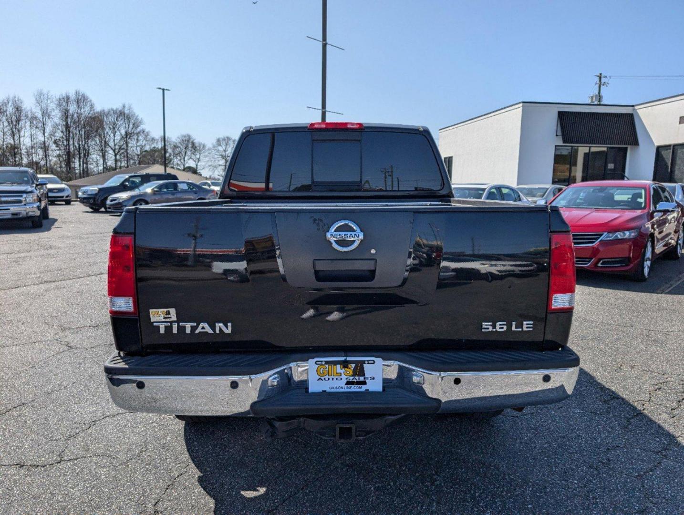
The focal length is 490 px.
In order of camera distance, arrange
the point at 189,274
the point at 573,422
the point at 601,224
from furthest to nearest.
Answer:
the point at 601,224, the point at 573,422, the point at 189,274

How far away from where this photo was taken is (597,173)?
2761 cm

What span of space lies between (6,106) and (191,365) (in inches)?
3671

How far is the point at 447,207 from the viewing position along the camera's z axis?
250 centimetres

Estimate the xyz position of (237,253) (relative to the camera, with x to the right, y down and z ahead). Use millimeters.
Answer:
(-512, -17, 2404)

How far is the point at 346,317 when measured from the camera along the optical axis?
95.8 inches

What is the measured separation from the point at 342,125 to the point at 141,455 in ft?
8.58

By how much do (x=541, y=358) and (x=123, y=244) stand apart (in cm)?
215

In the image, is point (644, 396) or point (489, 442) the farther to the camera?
point (644, 396)

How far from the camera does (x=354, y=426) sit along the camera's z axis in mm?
2383

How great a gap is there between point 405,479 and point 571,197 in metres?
8.57

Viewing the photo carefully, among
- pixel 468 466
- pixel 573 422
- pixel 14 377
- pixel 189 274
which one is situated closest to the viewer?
pixel 189 274

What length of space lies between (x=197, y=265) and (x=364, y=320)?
34.0 inches

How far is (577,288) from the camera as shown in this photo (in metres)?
7.76

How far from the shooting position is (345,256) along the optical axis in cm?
240

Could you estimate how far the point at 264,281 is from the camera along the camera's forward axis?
2.41 m

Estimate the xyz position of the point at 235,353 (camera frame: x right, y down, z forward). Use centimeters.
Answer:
(-54, 49, 249)

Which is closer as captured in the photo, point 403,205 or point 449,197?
point 403,205

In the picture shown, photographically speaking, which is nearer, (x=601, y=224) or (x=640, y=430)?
(x=640, y=430)

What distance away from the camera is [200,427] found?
133 inches

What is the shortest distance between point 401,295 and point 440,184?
1.64 metres

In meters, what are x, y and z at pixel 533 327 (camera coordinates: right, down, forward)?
(0.99, 0.36, 2.54)

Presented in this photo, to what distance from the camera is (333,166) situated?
3.73m
